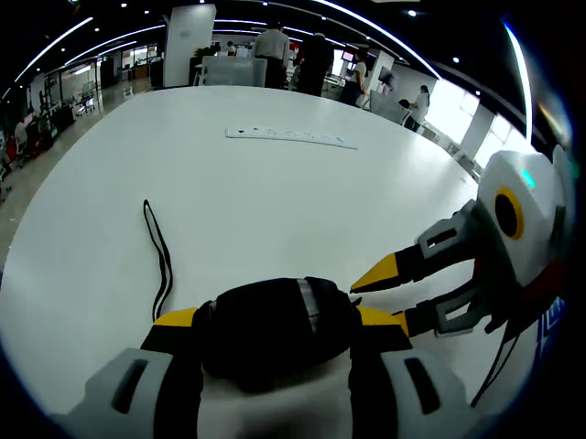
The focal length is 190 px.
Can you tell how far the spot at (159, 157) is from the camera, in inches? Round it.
around 10 inches
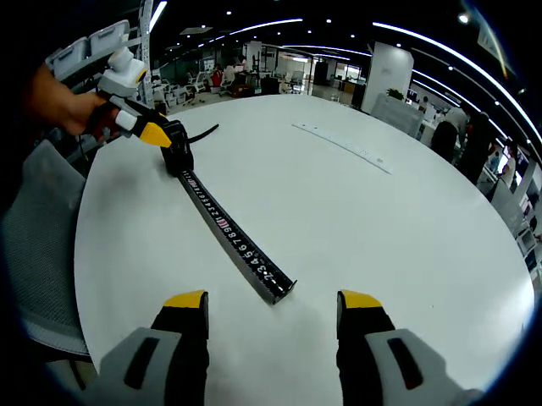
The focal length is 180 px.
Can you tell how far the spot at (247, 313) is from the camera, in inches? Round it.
around 5 inches
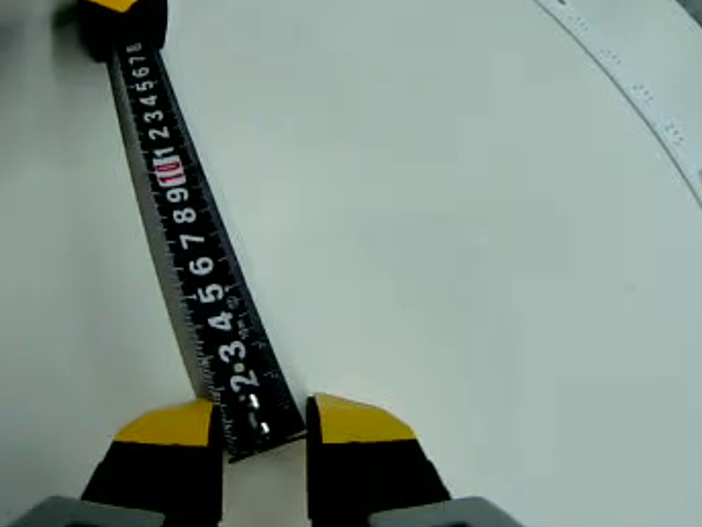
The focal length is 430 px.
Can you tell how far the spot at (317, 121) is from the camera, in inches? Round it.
around 7 inches
